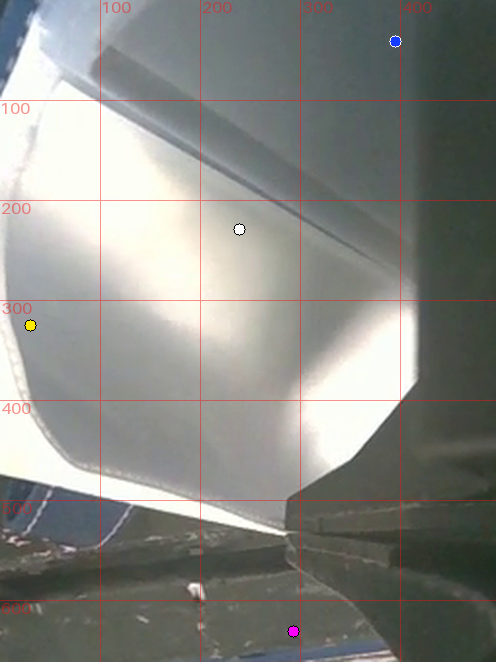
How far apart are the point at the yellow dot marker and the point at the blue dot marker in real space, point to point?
about 6.3 cm

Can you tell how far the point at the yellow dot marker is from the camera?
about 12.8 cm

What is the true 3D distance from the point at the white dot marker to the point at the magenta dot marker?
about 18.9 cm

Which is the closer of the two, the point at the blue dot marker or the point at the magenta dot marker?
the point at the blue dot marker

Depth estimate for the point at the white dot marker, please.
about 13.0 cm

